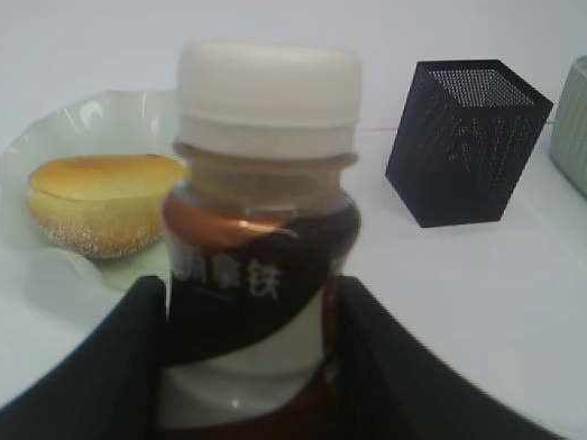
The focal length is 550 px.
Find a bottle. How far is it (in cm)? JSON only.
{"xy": [260, 218], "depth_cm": 9.0}
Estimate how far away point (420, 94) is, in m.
0.429
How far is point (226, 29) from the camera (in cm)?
71.3
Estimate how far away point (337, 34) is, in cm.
73.2
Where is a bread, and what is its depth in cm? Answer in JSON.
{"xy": [95, 205], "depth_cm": 33.9}
